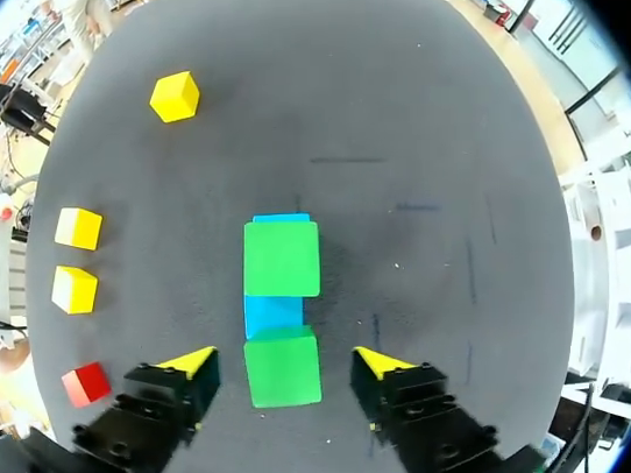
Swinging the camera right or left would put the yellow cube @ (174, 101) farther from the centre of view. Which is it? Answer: right
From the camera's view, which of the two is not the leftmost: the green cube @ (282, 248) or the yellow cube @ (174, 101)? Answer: the green cube
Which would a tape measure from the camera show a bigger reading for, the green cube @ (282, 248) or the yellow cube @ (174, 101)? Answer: the yellow cube
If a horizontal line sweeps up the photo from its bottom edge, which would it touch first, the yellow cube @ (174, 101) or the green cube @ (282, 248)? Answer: the green cube
